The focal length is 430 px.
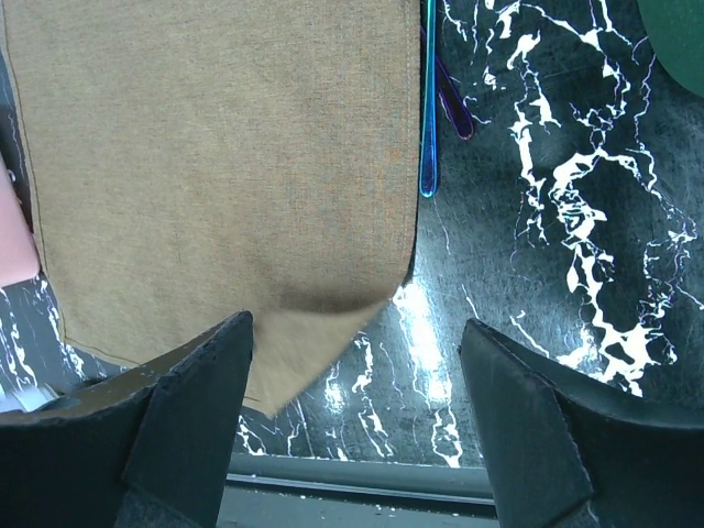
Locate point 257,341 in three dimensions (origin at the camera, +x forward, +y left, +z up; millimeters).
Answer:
(406, 93, -69)

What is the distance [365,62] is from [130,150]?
0.258 metres

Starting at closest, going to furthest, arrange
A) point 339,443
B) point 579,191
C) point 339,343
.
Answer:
point 579,191 < point 339,343 < point 339,443

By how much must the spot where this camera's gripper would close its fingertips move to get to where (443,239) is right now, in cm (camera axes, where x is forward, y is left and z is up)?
(15.4, -6.3, 4.0)

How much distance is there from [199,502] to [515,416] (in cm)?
7.7

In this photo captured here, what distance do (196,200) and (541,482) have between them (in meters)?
0.378

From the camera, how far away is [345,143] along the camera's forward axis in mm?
318

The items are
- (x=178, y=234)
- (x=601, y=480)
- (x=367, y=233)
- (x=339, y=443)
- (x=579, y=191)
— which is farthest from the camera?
(x=178, y=234)

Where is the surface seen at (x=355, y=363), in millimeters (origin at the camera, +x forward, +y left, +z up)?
(362, 0, -80)

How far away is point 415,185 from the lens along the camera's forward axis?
0.302 m

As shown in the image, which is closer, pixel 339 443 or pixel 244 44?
pixel 244 44

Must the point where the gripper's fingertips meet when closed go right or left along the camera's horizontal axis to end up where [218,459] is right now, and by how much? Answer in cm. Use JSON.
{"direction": "left", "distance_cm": 3.5}

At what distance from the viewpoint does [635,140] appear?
23.9 cm

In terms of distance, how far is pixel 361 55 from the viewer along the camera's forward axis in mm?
297

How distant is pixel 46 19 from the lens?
0.426m

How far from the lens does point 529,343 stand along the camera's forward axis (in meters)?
0.293

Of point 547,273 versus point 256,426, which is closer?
point 547,273

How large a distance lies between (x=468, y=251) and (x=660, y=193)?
11.4cm

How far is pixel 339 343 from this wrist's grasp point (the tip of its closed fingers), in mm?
221

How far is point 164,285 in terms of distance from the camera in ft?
1.465

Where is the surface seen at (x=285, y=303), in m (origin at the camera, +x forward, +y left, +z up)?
(0.380, 0.062, -0.030)

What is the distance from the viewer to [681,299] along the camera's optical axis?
24.8 centimetres

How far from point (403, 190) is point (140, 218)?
11.20 inches

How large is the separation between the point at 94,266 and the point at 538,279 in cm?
47.0

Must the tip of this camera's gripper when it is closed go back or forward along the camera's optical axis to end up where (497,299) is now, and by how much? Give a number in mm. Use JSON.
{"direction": "forward", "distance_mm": 147}

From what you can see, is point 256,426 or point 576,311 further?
point 256,426

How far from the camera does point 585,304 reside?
271 mm
